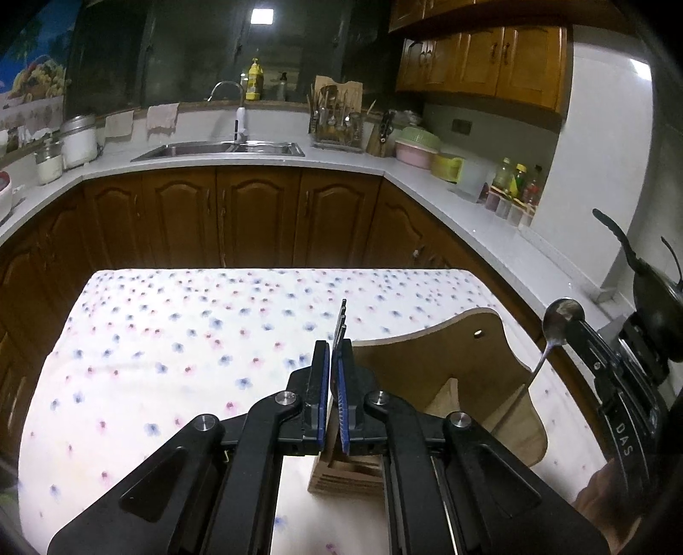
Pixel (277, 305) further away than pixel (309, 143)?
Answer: Nope
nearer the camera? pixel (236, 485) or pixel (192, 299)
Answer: pixel (236, 485)
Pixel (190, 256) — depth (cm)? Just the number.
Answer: 112.4
